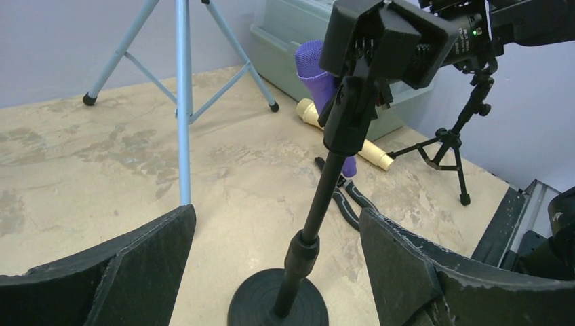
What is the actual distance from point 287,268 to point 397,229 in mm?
154

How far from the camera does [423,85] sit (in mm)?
122

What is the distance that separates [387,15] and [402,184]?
472mm

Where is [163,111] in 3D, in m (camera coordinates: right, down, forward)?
(-0.257, -0.107, 0.585)

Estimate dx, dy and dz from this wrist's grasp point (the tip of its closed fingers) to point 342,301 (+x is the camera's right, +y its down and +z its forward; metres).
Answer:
(0.069, 0.141, 0.204)

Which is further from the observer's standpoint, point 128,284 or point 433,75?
point 433,75

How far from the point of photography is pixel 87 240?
0.35 metres

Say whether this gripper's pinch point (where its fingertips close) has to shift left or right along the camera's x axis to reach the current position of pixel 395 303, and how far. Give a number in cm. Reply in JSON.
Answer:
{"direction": "right", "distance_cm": 4.2}

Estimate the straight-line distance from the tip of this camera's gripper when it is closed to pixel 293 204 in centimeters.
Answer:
31.2

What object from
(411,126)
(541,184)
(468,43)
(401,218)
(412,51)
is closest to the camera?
(412,51)

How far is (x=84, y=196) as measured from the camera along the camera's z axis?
1.301ft

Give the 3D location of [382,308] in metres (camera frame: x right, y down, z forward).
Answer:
(0.035, 0.055, 0.111)

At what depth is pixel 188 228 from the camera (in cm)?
13.7

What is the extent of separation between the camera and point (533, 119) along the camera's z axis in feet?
1.93

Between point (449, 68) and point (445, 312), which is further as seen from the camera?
point (449, 68)

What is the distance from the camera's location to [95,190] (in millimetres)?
408

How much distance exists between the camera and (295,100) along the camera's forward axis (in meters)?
0.72

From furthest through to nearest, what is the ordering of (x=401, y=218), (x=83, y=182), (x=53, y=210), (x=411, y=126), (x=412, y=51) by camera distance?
1. (x=411, y=126)
2. (x=401, y=218)
3. (x=83, y=182)
4. (x=53, y=210)
5. (x=412, y=51)

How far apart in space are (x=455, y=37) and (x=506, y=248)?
49.1 cm

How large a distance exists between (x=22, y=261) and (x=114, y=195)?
0.12m

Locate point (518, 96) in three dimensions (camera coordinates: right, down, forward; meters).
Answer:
(0.463, -0.139, 0.590)

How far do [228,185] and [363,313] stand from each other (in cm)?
26.1

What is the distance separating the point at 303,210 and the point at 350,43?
35.8 cm

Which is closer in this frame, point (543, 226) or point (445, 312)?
point (445, 312)

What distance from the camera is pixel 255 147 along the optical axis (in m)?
0.55

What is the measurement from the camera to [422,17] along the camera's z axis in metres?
0.11

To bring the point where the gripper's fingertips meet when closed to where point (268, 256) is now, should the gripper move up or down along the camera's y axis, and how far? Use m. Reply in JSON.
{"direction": "down", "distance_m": 0.095}
